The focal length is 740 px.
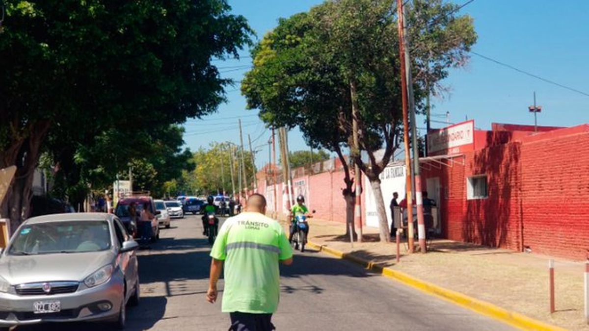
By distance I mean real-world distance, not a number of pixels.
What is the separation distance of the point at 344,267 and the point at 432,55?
7.11 metres

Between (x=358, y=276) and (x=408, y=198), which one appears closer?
(x=358, y=276)

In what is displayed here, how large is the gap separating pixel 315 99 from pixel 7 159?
11146 mm

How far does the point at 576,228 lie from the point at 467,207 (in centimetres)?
683

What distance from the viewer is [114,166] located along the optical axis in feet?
113

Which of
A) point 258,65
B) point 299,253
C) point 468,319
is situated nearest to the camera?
point 468,319

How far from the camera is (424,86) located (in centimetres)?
2273

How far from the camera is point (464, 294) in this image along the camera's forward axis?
12.9m

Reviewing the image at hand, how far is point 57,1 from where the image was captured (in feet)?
47.3

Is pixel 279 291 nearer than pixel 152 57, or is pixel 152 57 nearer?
pixel 279 291

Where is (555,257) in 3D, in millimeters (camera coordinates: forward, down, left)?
(18281, 2265, -6414)

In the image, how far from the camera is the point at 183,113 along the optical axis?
1873cm

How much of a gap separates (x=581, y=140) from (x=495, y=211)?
201 inches

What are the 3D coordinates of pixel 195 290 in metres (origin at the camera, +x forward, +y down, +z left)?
(13.78, 2.32, 1.84)

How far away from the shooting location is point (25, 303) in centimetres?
920

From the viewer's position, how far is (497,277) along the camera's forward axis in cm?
1467

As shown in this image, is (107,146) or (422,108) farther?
(107,146)

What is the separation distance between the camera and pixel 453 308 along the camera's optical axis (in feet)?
39.9

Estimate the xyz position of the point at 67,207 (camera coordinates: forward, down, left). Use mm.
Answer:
(29875, 1673, 9085)

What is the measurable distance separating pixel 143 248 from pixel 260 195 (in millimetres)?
19900

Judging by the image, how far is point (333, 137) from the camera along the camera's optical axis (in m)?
27.8

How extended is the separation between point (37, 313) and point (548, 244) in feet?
44.2

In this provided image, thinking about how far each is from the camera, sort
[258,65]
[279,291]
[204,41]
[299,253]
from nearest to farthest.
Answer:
[279,291] → [204,41] → [299,253] → [258,65]
